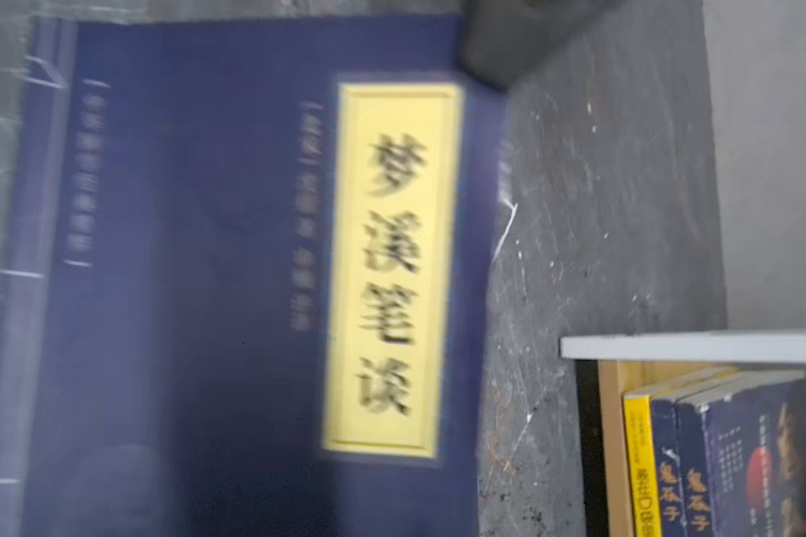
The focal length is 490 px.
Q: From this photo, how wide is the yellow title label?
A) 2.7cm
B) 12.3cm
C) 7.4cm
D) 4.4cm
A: A)
